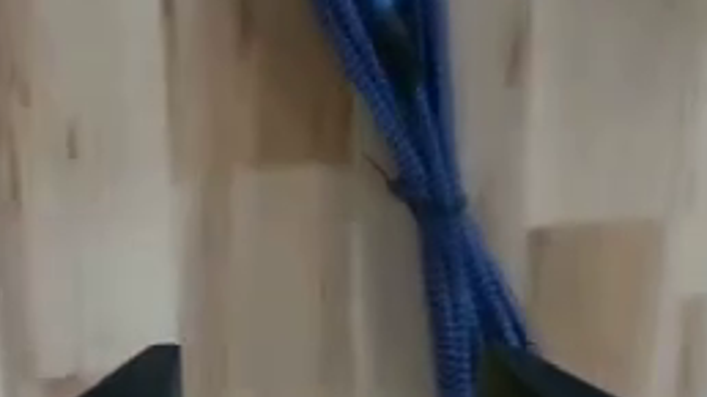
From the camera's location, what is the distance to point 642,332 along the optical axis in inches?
9.59

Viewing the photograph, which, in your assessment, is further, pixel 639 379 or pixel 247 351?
pixel 639 379

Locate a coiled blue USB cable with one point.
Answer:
(442,220)

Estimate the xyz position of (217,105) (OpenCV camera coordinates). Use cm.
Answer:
(-3.2, -2.2, 20.7)

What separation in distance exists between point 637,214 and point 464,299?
0.054 m

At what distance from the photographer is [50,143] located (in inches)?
7.89

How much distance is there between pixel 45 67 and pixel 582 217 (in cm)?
13.7

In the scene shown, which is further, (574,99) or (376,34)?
(574,99)

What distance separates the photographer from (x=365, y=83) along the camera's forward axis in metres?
0.198

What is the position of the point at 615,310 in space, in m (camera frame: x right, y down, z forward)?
(0.068, 0.030, 0.240)

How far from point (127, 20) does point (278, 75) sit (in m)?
0.037

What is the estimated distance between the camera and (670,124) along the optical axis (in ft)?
0.763

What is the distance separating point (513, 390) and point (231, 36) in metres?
0.133

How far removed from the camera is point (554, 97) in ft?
0.737

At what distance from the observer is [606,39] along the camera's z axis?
0.737 ft

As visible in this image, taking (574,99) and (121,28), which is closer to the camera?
(121,28)

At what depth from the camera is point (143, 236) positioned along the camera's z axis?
0.210 metres

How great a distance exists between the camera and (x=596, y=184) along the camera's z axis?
0.232 m
